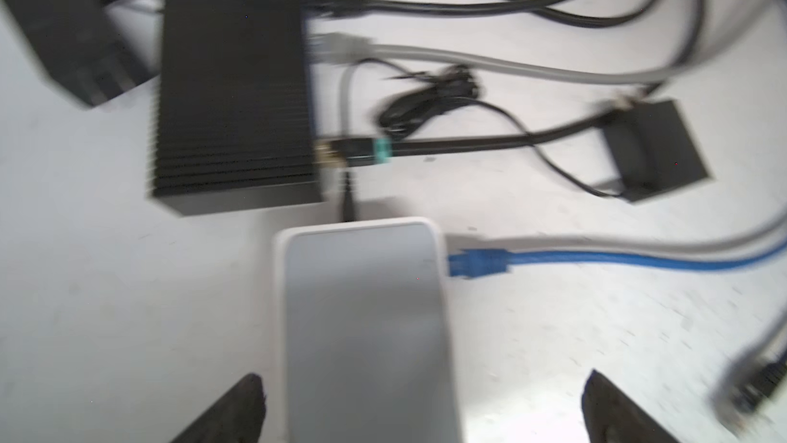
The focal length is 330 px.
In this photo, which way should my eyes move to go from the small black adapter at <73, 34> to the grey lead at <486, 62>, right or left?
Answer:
Right.
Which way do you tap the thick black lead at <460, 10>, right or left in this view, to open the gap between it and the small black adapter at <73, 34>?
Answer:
Right.
